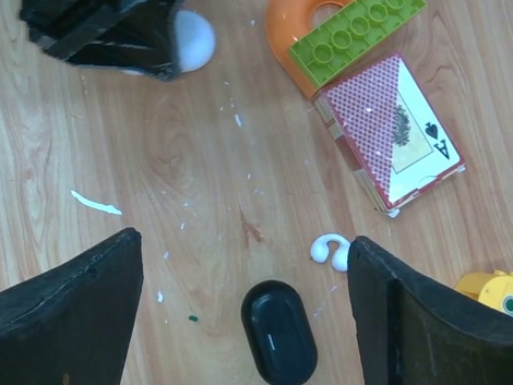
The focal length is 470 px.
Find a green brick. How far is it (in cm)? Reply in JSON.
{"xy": [378, 13], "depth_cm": 31.0}
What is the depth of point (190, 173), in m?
0.306
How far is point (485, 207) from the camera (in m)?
0.335
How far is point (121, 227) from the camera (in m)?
0.296
